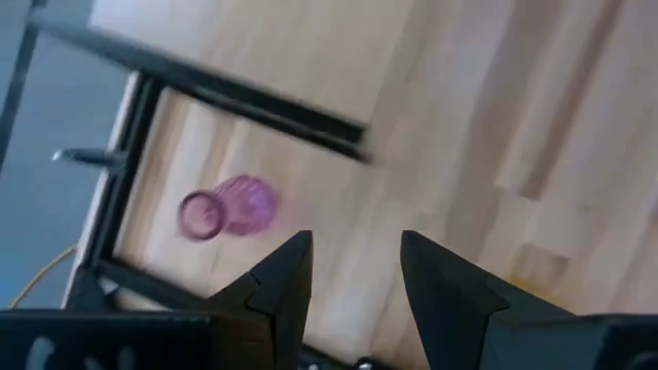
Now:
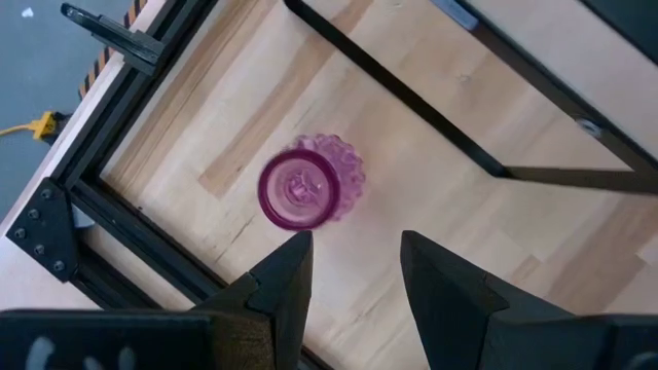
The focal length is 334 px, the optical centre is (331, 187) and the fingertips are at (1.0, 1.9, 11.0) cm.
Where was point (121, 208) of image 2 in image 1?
[132, 272]
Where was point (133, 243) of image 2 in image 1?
[144, 292]
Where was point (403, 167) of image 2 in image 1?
[307, 179]
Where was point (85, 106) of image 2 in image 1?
[92, 208]
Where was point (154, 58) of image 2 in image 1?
[124, 163]
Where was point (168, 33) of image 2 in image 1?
[129, 144]
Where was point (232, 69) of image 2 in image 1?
[177, 153]
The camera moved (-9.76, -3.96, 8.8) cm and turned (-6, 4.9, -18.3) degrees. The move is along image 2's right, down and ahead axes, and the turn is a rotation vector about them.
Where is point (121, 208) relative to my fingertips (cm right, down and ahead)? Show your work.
In image 1: (132, 272)
Lens distortion: small
Corrected for the turn = (132, 272) rotated by (6, -4.9, 18.3) degrees = (82, 166)
Parallax in y = 166 − 208 = -42 px
Pixels from centre = 166 − 187 = -21 px
Depth = (focal length × move down − pixels from centre × move ahead) ÷ parallax = (334 × (-3.96) − (-21) × 8.8) ÷ (-42) = (-1322.64 − (-184.8)) ÷ (-42) = -1137.84 ÷ (-42) = 27.1 cm
Right of the camera ≈ -17.2 cm
Down from the camera ≈ 1.7 cm
From the fingertips = (right, down, depth) − fingertips = (-17.2, 1.7, 27.1) − (1.0, 1.9, 11.0) = (-18.2, -0.2, 16.1) cm
If I closed now, would that point be between the fingertips? no
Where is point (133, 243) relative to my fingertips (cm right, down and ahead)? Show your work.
In image 1: (144, 292)
Lens distortion: small
Corrected for the turn = (144, 292) rotated by (6, -4.9, 18.3) degrees = (89, 190)
Parallax in y = 190 − 243 = -53 px
Pixels from centre = 190 − 187 = 3 px
Depth = (focal length × move down − pixels from centre × move ahead) ÷ parallax = (334 × (-3.96) − 3 × 8.8) ÷ (-53) = (-1322.64 − 26.4) ÷ (-53) = -1349.04 ÷ (-53) = 25.5 cm
Right of the camera ≈ -15.3 cm
Down from the camera ≈ 4.3 cm
From the fingertips = (right, down, depth) − fingertips = (-15.3, 4.3, 25.5) − (1.0, 1.9, 11.0) = (-16.3, 2.4, 14.5) cm
If I closed now, would that point be between the fingertips? no
